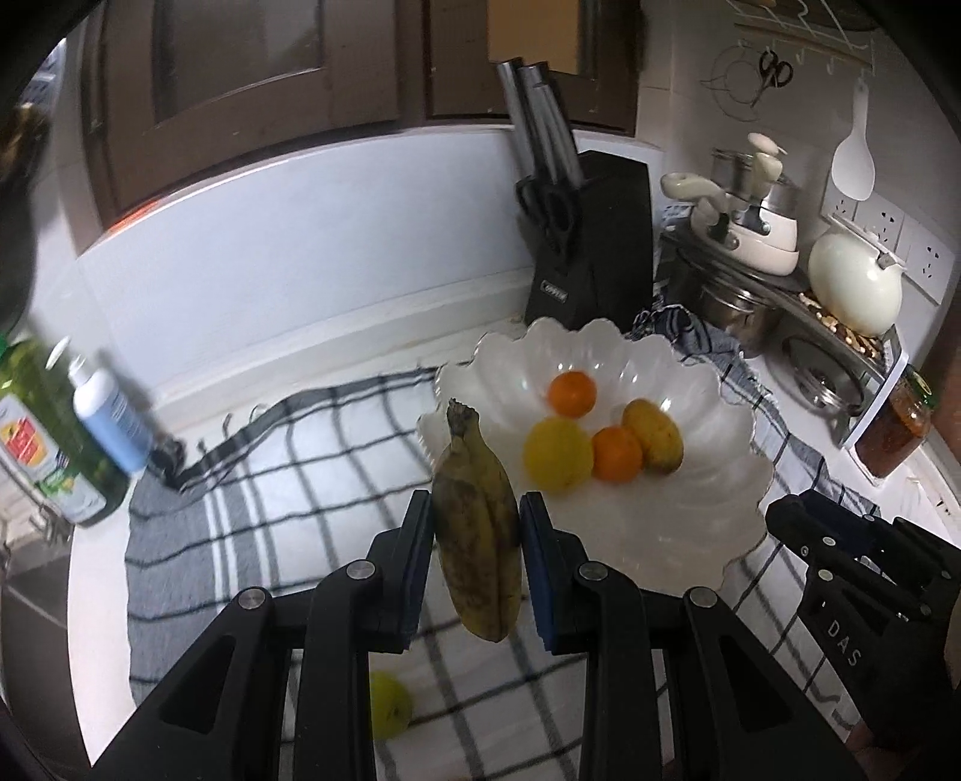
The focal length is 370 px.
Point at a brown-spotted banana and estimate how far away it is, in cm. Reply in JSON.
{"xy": [478, 523], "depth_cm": 9.8}
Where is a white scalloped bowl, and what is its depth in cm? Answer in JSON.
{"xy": [691, 535], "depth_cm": 24.6}
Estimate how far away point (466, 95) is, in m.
0.33
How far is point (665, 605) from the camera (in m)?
0.06
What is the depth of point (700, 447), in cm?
29.9
